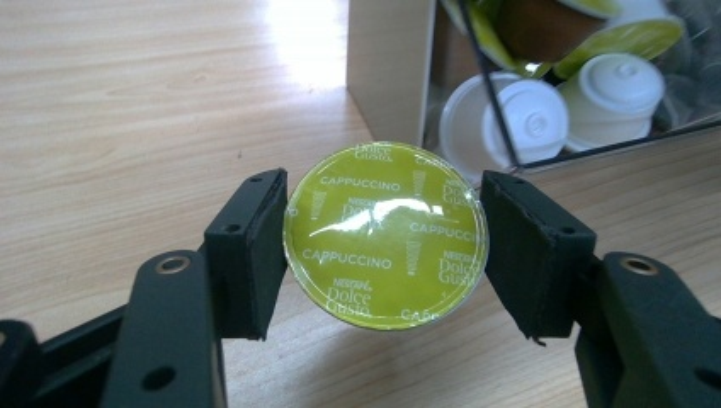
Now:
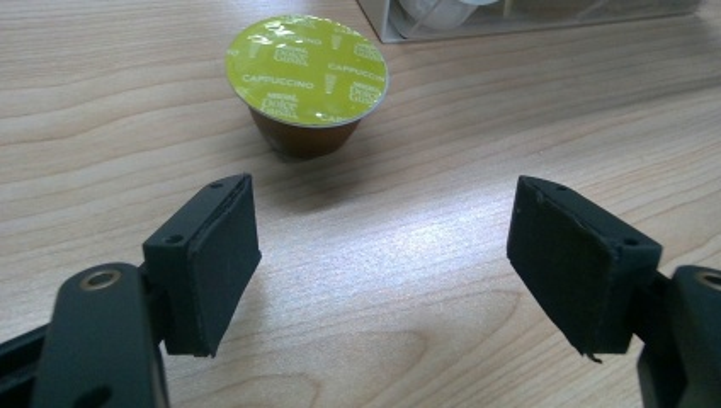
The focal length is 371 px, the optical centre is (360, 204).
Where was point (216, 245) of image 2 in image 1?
on the gripper
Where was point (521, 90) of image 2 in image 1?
hidden
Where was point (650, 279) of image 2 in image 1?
on the gripper
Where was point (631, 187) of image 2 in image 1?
hidden
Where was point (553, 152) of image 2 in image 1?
hidden
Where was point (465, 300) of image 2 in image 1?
out of view
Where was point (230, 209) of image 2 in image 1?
on the gripper
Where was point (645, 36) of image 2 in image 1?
[676, 170]
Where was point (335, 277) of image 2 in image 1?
out of view
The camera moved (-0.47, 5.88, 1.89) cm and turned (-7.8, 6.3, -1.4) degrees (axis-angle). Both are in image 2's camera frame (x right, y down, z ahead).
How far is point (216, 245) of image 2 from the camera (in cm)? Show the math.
Same point in image 1: it moves with the camera, so can't triangulate
Depth ~ 7.6 cm
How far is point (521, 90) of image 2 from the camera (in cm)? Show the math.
Same point in image 1: hidden, so can't triangulate
Depth ~ 19.1 cm
